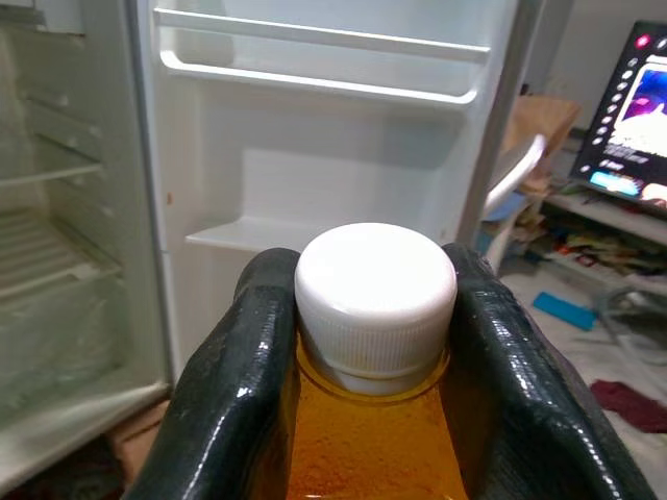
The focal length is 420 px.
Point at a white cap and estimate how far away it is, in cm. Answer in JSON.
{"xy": [376, 283], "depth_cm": 6.9}
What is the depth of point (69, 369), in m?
0.71
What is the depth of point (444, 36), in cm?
42.9
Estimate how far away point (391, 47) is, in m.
0.40
